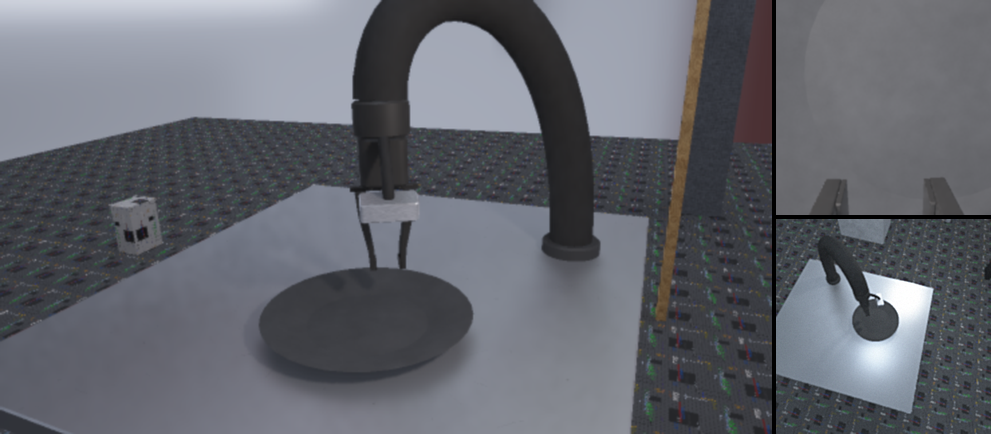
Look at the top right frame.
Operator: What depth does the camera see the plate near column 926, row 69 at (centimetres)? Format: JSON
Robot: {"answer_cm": 14}
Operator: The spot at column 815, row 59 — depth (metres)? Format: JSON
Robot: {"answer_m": 0.14}
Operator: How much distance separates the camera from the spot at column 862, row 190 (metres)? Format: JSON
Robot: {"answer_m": 0.16}
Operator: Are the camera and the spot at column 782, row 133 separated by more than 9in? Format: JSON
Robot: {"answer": false}
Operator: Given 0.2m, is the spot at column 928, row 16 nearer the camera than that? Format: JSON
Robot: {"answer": true}
